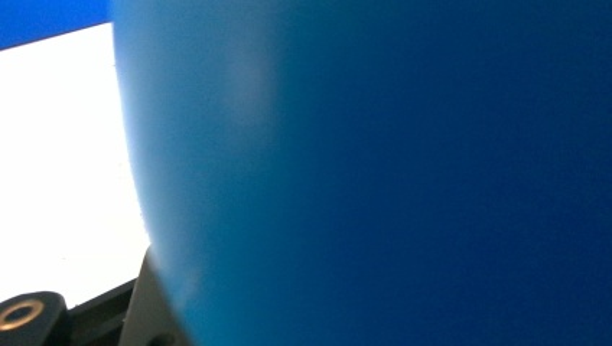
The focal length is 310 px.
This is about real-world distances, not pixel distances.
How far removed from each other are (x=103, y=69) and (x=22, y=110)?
6.6cm

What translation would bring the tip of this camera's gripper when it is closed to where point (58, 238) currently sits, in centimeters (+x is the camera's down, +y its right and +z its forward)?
(3.0, -14.5, 5.9)

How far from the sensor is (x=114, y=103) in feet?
0.791

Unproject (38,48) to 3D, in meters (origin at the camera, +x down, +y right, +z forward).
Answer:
(-0.113, -0.243, 0.284)

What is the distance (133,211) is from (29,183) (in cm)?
7.2

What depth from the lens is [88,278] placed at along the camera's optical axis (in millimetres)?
159

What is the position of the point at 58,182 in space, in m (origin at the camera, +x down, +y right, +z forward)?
(0.006, -0.154, 0.194)

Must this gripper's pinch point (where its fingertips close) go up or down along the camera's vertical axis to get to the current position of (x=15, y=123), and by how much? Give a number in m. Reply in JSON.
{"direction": "up", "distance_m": 0.042}

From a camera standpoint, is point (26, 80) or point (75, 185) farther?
point (26, 80)

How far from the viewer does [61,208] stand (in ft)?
0.601

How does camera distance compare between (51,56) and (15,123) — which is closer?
(15,123)

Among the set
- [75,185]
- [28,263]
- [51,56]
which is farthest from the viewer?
[51,56]

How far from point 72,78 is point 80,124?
0.204ft

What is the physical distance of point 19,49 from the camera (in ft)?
0.921

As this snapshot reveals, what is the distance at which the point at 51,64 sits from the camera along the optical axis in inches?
10.60

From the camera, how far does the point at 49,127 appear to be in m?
0.223

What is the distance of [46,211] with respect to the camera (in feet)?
0.596

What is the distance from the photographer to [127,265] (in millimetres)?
164

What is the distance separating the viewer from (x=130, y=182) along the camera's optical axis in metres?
0.196

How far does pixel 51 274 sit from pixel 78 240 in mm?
20

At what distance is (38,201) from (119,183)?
0.147 feet

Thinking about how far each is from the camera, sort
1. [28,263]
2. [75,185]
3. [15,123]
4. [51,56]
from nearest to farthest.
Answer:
[28,263]
[75,185]
[15,123]
[51,56]

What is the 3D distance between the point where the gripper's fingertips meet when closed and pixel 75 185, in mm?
172

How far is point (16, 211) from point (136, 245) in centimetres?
7.8

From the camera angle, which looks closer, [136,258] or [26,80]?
[136,258]

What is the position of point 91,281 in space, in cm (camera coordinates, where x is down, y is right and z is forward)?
(5.6, -10.8, 15.8)
